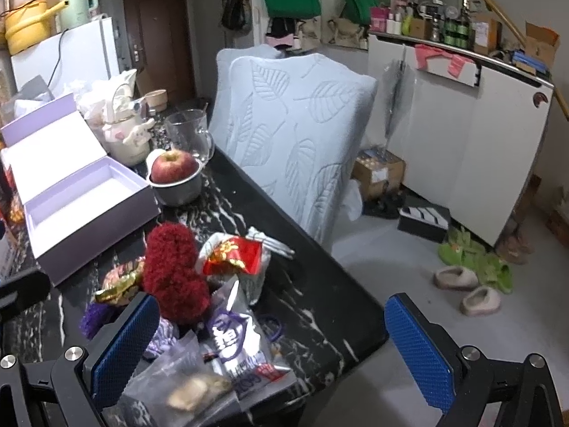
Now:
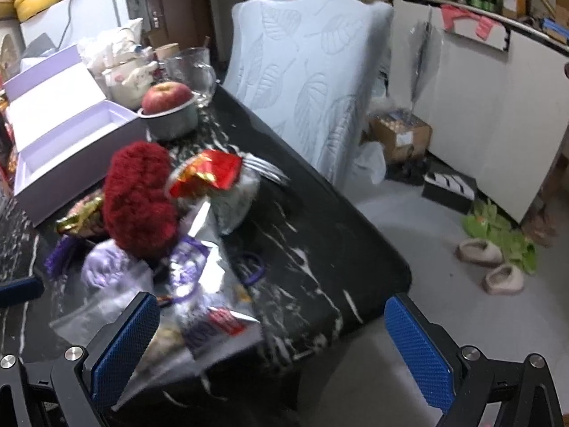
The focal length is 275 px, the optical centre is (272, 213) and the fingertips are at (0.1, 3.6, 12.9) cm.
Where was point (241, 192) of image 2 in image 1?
[260, 268]
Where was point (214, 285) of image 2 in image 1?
[254, 346]
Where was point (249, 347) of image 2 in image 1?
[285, 388]
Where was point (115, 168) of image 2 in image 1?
[153, 252]
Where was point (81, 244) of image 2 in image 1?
[117, 310]
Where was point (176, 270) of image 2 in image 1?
[218, 335]
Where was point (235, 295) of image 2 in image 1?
[271, 352]
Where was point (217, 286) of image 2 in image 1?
[257, 347]
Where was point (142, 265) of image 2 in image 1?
[189, 333]
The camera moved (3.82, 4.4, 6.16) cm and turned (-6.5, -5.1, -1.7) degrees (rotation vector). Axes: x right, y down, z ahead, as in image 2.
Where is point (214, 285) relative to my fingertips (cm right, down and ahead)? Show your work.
Match in image 1: (254, 346)
Lens distortion: significant, but it mostly cancels in the depth
With the camera's turn undone = (254, 346) rotated by (6.5, 5.1, 1.7) degrees = (275, 309)
Parallax in x = 275 - 214 = 61 px
Pixels from centre = 275 - 272 = 3 px
Depth = (focal length × move right - pixels from centre × move ahead) / parallax = (275 × 3.82 - 3 × 6.16) / 61 = (1050.5 - 18.48) / 61 = 1032.02 / 61 = 16.9 cm
Right of the camera ≈ -3.7 cm
Down from the camera ≈ 4.6 cm
Offset = (right, down, depth) - fingertips = (-3.7, 4.6, 16.9) - (0.1, 3.6, 12.9) = (-3.8, 1.0, 4.0) cm
If I closed now, would that point be between the fingertips? no
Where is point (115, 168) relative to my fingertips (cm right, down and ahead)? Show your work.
Match in image 1: (153, 252)
Lens distortion: too large to triangulate
Estimated depth ≈ 20.7 cm
Right of the camera ≈ -13.5 cm
Down from the camera ≈ -3.8 cm
Offset = (right, down, depth) - fingertips = (-13.5, -3.8, 20.7) - (0.1, 3.6, 12.9) = (-13.6, -7.4, 7.8) cm
If I closed now, would that point be between the fingertips? no
